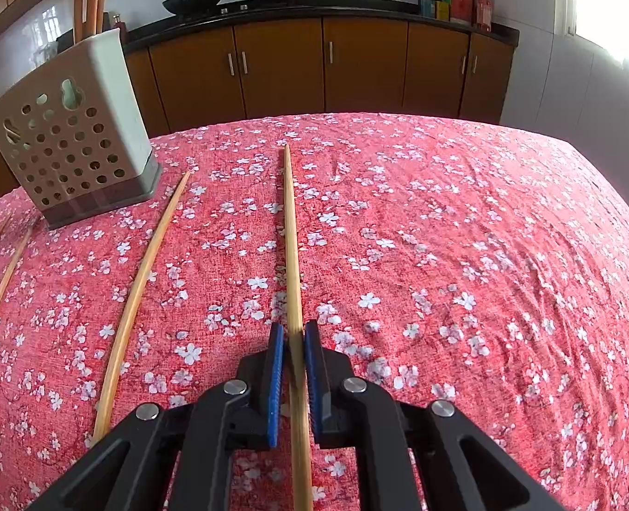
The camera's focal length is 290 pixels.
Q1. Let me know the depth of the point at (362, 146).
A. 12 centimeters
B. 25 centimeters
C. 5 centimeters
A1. B. 25 centimeters

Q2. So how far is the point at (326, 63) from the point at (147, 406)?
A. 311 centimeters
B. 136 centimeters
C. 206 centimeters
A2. B. 136 centimeters

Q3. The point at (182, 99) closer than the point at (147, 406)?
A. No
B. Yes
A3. A. No

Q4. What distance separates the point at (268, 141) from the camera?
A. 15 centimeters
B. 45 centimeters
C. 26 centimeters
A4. C. 26 centimeters

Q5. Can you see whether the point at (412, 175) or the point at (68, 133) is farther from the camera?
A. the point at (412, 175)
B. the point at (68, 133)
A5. A. the point at (412, 175)

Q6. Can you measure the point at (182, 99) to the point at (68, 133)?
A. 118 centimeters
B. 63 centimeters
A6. A. 118 centimeters

